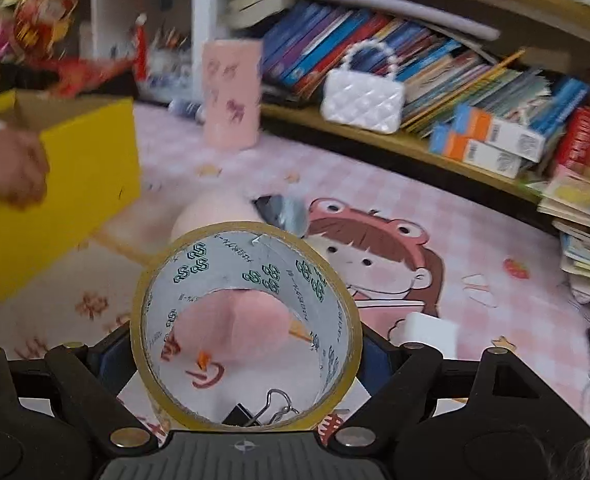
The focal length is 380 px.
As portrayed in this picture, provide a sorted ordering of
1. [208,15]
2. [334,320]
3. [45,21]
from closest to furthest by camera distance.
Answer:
[334,320], [208,15], [45,21]

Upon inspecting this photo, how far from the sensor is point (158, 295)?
12.2cm

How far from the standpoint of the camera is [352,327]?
0.120m

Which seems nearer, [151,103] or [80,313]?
[80,313]

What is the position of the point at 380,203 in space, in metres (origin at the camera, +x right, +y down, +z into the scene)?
(0.109, -0.046, 0.477)

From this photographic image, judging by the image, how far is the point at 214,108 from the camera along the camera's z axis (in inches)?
20.89

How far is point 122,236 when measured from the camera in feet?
1.163

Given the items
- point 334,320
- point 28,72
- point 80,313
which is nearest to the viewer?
point 334,320

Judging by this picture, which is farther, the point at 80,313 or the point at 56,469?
the point at 80,313

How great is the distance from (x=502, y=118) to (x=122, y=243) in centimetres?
54.1

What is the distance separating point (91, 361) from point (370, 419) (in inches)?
2.72

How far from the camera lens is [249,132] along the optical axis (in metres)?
0.559

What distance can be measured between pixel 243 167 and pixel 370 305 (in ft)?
0.929

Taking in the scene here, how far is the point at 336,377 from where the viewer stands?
110 millimetres

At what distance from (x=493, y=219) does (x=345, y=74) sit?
308 millimetres

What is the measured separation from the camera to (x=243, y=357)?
0.260 meters

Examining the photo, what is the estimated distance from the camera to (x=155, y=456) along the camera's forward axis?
50mm

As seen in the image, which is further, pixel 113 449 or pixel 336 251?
pixel 336 251

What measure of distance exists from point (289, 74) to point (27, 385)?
68.1 centimetres

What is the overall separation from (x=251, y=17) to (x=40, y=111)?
1.295 feet

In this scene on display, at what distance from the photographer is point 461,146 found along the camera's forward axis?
0.530 metres

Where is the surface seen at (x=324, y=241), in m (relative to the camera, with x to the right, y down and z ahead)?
(0.031, 0.002, 0.393)

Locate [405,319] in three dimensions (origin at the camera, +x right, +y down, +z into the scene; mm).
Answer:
(87, 61, 285)
